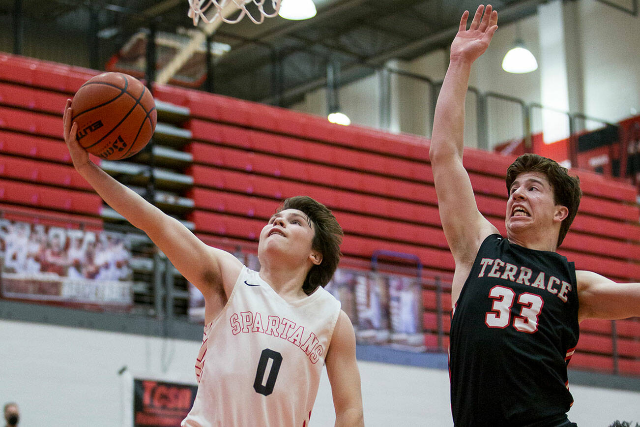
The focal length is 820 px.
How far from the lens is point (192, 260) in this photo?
269cm

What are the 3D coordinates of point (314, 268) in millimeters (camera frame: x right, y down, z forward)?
(-21, 208, 3078)

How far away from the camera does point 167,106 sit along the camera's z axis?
1156 centimetres

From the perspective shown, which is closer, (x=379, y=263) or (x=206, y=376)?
(x=206, y=376)

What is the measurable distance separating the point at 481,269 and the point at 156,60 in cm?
1142

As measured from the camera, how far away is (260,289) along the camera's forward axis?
9.23 feet

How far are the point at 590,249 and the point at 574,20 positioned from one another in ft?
16.6

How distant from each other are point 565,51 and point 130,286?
10.7m

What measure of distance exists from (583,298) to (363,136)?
1074 cm

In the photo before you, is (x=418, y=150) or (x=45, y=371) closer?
(x=45, y=371)

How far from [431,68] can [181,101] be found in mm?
8288

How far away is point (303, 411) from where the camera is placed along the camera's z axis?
9.02 feet

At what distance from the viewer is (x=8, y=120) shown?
408 inches

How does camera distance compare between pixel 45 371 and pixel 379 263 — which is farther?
pixel 379 263

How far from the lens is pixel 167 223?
263 centimetres

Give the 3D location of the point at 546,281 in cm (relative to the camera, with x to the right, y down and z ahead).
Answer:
(71, 21, 255)

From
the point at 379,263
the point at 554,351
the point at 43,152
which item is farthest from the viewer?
the point at 379,263

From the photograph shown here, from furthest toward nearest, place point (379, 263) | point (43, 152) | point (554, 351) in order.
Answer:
point (379, 263) → point (43, 152) → point (554, 351)

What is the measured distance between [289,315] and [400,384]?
766 cm

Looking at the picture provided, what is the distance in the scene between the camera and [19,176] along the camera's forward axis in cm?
1019

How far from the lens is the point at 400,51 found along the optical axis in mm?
18922

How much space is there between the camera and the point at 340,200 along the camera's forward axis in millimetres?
12594

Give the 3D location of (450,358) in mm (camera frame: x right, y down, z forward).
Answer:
(416, 461, 2605)
